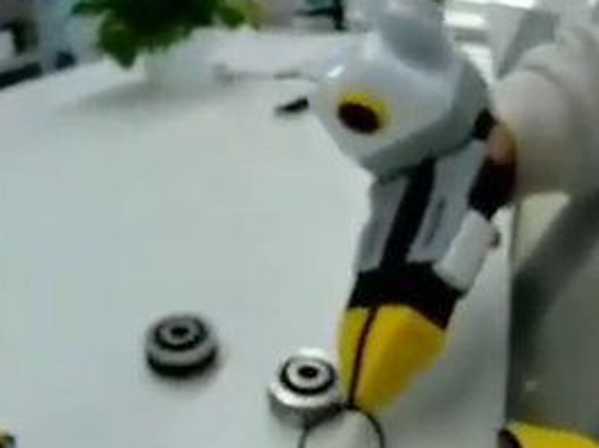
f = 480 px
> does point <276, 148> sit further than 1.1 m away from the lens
no
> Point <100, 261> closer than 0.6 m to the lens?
yes
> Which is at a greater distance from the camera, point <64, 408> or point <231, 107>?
I'd go with point <231, 107>.
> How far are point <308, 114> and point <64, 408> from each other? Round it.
Close to 0.60 m.
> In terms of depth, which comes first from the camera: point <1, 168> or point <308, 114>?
That's point <1, 168>.
